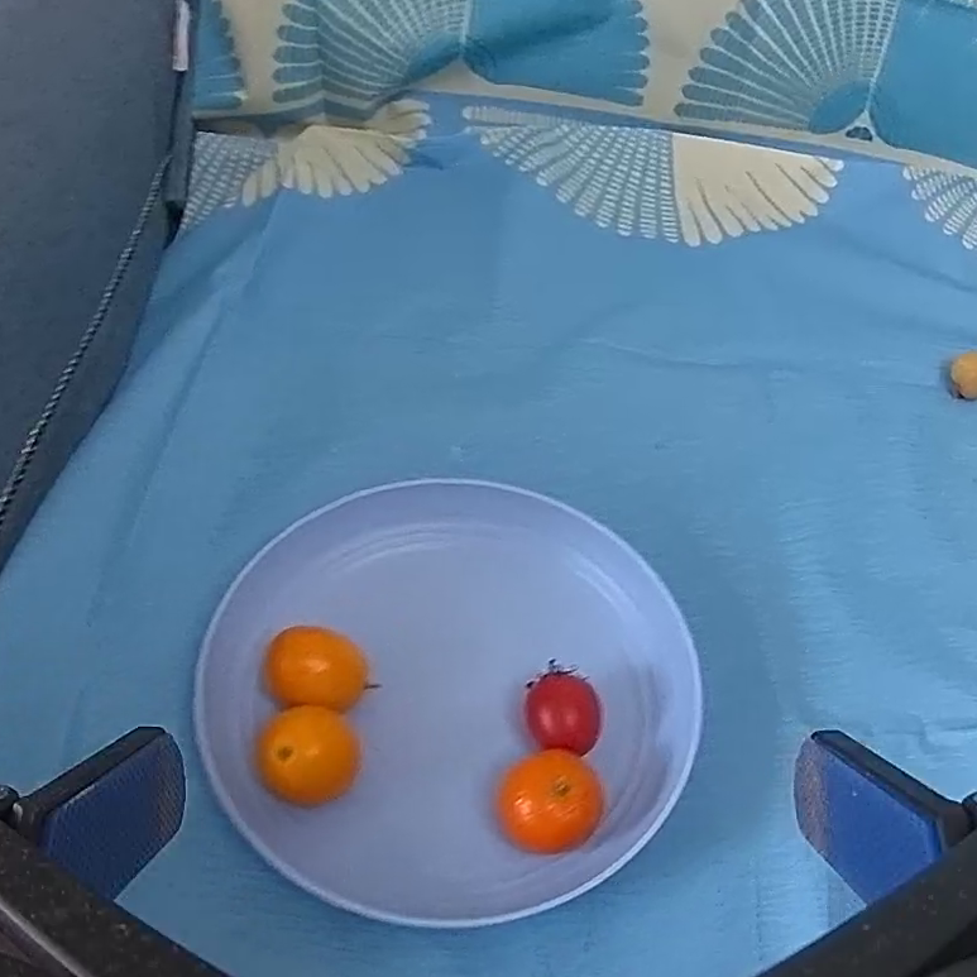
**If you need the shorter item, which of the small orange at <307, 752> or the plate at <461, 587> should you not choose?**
the plate

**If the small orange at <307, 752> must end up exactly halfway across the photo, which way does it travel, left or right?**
right

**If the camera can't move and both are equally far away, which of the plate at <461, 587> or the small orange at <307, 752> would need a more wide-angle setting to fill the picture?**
the plate

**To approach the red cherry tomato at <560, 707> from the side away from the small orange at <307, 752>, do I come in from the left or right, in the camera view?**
right

